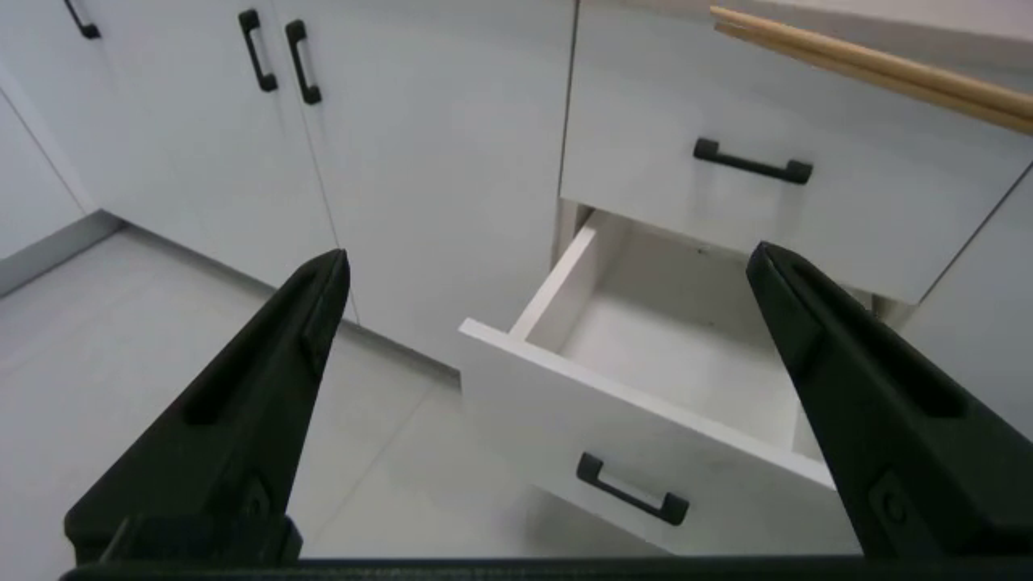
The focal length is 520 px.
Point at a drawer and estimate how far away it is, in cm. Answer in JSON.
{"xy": [675, 86], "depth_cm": 47.9}
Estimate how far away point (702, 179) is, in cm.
52.3
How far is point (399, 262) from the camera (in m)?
0.818
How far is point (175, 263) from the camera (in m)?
1.191
